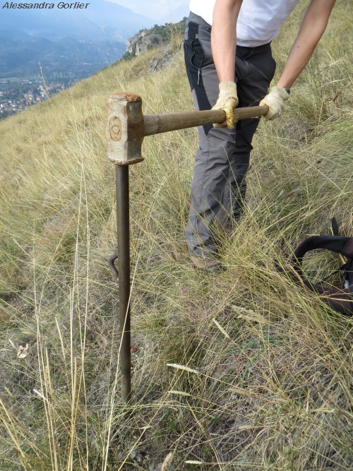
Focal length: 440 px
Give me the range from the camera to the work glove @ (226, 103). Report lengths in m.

1.6 meters

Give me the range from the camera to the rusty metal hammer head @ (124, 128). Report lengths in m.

1.1 meters

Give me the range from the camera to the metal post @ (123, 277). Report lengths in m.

1.3 meters

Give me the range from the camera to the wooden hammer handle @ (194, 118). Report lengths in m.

1.3 meters

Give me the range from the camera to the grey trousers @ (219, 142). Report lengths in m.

1.9 meters

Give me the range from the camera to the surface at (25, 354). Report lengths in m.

1.9 meters

